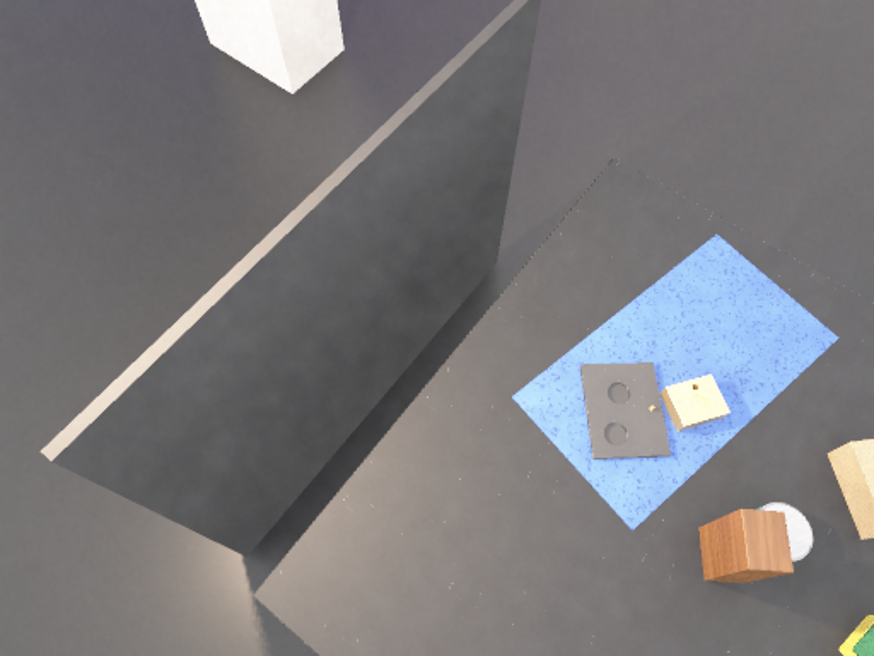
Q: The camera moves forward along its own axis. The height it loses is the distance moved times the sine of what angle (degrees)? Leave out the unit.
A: 64
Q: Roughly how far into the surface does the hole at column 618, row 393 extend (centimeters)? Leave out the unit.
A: 0.6
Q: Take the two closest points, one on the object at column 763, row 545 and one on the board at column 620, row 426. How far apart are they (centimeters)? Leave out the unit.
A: 11.3
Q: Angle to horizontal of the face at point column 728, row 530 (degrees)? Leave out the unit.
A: 90
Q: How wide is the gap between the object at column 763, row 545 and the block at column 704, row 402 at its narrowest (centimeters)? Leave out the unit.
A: 15.1
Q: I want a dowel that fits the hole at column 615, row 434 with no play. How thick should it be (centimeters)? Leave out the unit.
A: 3.9
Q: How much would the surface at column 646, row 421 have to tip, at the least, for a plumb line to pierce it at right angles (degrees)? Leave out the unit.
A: 0
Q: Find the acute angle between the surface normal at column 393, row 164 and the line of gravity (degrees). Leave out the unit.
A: 90
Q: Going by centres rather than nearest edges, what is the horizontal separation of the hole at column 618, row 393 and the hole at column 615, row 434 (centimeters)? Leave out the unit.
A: 7.1
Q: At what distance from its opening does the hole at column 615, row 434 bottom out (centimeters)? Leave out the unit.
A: 0.7
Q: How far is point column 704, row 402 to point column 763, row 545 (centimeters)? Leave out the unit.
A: 26.9
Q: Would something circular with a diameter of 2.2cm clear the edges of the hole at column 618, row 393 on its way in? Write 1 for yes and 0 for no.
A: 1
